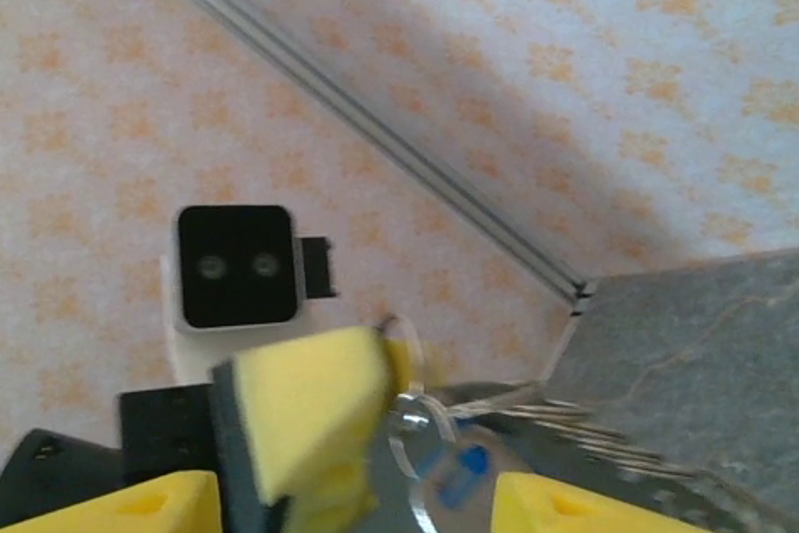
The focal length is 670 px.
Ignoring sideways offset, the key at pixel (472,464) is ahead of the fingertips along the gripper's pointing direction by 28 millimetres.
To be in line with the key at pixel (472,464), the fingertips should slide 22 millimetres to the right.
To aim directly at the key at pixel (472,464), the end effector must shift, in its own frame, down.
